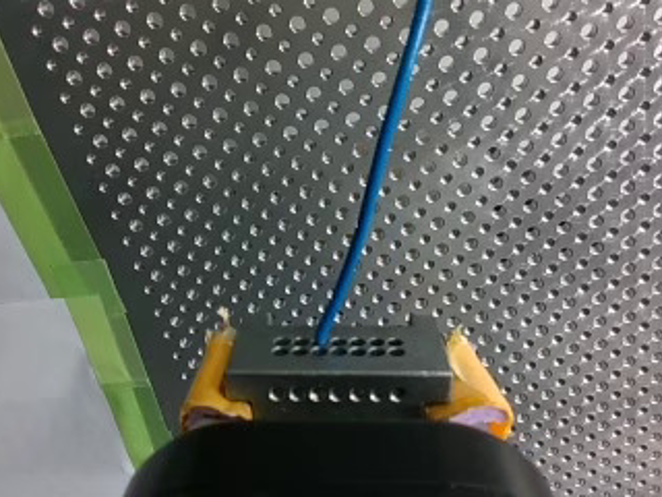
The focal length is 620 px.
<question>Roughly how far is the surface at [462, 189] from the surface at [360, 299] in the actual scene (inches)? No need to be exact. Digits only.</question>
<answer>4</answer>
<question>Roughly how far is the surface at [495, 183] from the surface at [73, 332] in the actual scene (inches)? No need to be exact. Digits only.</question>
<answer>13</answer>
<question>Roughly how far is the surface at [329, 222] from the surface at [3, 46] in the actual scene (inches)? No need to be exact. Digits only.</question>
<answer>9</answer>
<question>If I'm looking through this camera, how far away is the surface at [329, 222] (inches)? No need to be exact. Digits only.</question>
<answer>16</answer>
